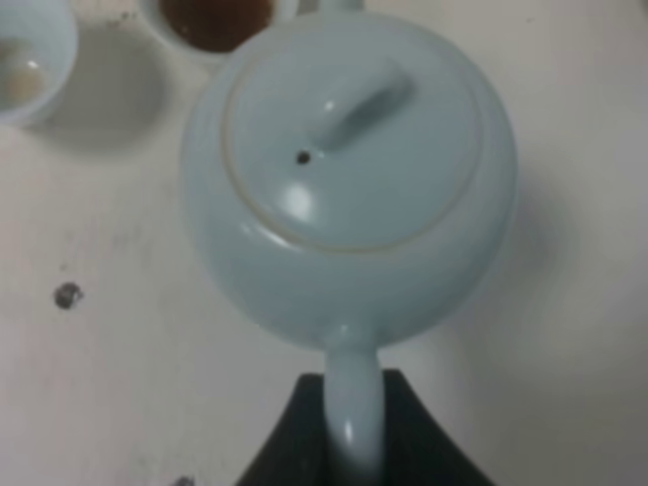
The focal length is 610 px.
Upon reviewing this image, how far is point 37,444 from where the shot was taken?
0.704 ft

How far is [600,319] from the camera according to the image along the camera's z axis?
250mm

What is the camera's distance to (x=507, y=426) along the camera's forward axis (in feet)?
0.779

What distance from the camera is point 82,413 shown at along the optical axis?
21.8 cm

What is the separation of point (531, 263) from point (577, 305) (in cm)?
2.5

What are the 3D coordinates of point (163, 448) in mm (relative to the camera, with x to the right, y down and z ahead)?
(-57, 72, 220)

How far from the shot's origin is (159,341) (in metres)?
0.226

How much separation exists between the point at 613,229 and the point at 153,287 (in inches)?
7.34

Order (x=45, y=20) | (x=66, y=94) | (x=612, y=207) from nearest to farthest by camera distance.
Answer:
(x=45, y=20)
(x=66, y=94)
(x=612, y=207)

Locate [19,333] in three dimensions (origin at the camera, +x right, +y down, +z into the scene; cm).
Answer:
(-10.8, 3.2, 22.0)

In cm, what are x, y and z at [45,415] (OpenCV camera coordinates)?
(-9.8, 6.0, 21.7)

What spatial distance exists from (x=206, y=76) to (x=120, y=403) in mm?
128

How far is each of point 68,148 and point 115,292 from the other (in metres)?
0.058

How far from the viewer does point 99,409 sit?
0.219 m

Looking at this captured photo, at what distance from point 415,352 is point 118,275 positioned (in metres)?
0.115

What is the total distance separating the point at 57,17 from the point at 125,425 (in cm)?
14.0

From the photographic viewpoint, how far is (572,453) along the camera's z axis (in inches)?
9.41

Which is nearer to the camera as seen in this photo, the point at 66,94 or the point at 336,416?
the point at 336,416

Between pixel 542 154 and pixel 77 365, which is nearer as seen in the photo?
pixel 77 365

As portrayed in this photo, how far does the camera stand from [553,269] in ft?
0.825

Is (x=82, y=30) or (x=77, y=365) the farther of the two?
(x=82, y=30)

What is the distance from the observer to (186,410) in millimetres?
223

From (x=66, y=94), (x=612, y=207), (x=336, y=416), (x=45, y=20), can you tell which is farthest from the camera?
(x=612, y=207)
